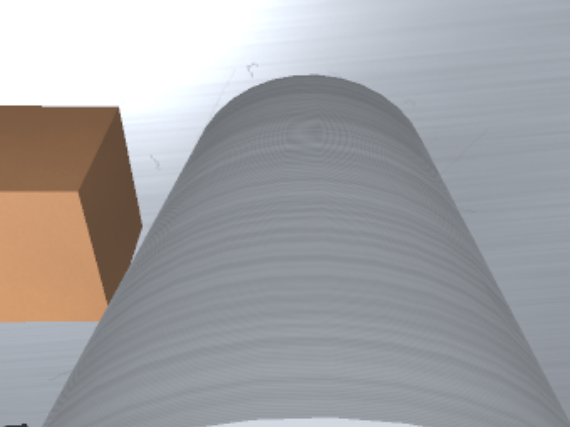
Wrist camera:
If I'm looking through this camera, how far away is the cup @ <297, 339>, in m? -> 0.073 metres
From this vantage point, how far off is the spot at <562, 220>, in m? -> 0.172 metres
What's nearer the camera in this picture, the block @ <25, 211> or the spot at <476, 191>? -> the block @ <25, 211>
